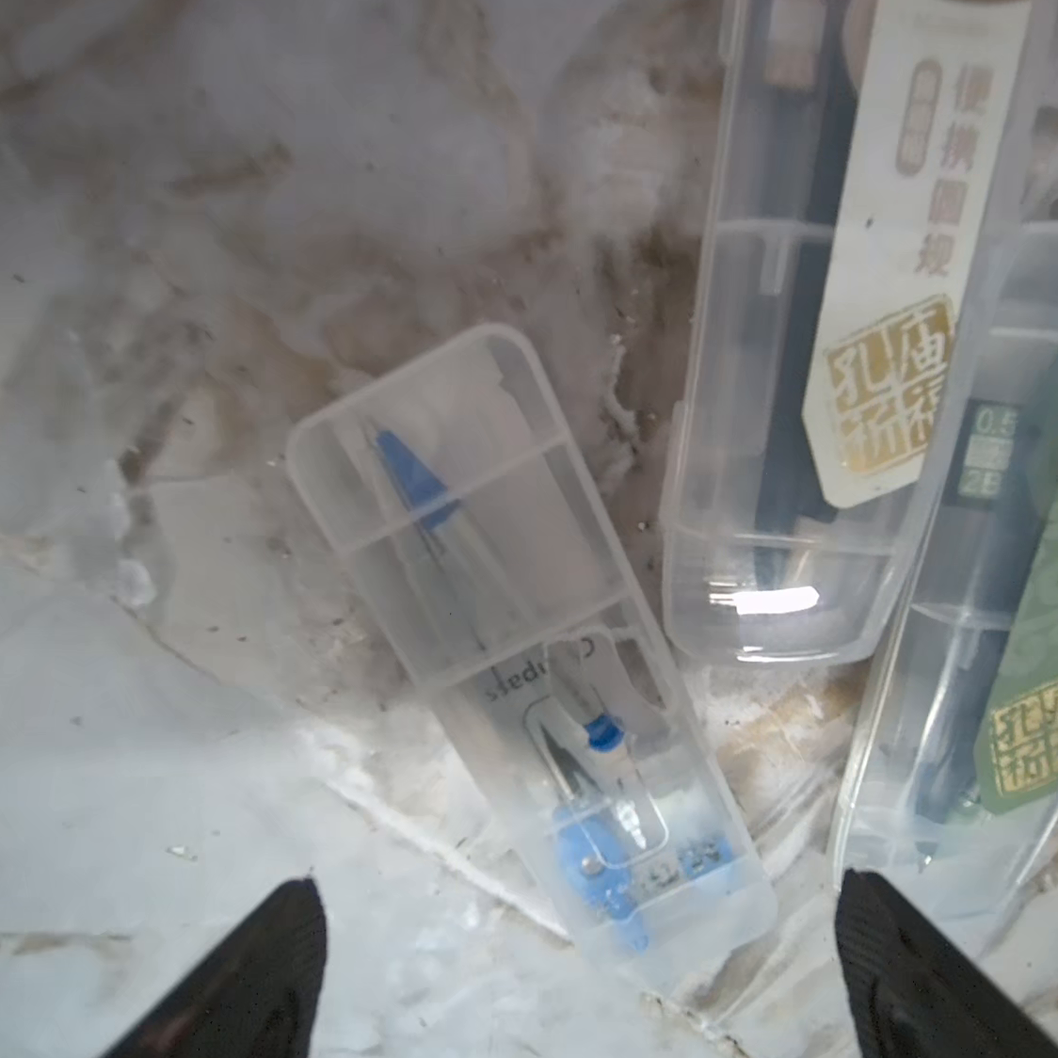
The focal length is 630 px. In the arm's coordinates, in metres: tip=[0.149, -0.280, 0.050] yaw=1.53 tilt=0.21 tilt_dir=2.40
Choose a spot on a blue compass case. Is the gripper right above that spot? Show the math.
Blue compass case: at (517, 638)
Where the gripper would land: (561, 744)
Gap right in the image ~ -0.009 m
Gap up in the image ~ 0.023 m
Image right, in the arm's axes = (cos(yaw), sin(yaw)) = (cos(1.53), sin(1.53)) = (0.041, 0.999)
Image up, in the arm's axes = (-sin(yaw), cos(yaw)) = (-0.999, 0.041)
Move = gap right * image right + gap up * image up = -0.009 * (0.041, 0.999) + 0.023 * (-0.999, 0.041) = (-0.023, -0.008) m
Target = tip + move = (0.149, -0.280) + (-0.023, -0.008) = (0.126, -0.288) m
Distance to move = sqrt((-0.023)**2 + (-0.008)**2) = 0.024 m
Lined up (within 0.02 m)? 0.024 >= 0.02, so no
